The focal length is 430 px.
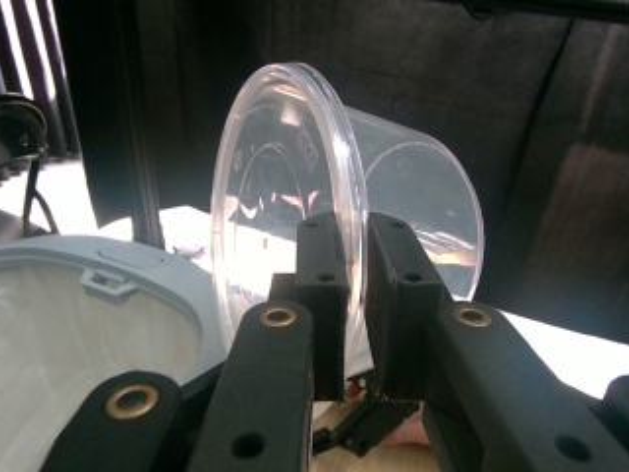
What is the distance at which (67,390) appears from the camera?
12.62 inches

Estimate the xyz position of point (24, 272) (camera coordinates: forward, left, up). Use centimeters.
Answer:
(26.9, 18.5, -2.3)

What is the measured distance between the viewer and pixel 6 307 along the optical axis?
0.27 meters

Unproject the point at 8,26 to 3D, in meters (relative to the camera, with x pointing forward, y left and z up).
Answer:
(1.870, 1.358, 0.931)

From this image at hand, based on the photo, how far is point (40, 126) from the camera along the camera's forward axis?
888mm

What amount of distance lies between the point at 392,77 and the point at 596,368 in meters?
0.98

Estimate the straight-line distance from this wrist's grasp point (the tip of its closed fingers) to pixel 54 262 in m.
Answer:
0.23

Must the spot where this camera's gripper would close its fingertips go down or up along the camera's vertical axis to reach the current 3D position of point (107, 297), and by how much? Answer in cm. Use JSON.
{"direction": "down", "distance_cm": 2.8}

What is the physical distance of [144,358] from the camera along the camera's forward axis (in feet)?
1.00

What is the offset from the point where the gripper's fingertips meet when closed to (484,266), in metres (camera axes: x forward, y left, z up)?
(1.180, -0.505, -0.084)

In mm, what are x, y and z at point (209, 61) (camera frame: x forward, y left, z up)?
(1324, 328, 542)

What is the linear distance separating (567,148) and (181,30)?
3.753 ft

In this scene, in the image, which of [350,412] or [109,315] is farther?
[350,412]

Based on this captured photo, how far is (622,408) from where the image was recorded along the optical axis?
55mm

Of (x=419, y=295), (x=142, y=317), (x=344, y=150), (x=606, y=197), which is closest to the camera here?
(x=419, y=295)

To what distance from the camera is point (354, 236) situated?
10.3 cm

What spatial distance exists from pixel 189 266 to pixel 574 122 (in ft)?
3.57

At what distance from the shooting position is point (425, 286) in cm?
7.7

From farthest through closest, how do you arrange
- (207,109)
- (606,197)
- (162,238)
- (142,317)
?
(162,238) > (207,109) > (606,197) > (142,317)

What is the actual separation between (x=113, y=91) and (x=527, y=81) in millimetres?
1163

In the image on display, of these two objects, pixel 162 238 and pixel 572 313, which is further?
pixel 162 238

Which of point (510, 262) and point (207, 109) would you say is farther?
point (207, 109)

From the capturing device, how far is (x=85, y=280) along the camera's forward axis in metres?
0.25

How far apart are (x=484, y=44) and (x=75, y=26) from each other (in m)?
1.10

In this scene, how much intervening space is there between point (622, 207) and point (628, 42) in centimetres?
39.4

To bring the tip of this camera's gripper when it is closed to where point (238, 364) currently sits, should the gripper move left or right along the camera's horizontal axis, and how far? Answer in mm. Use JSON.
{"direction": "left", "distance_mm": 19}

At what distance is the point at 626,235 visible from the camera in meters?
1.11
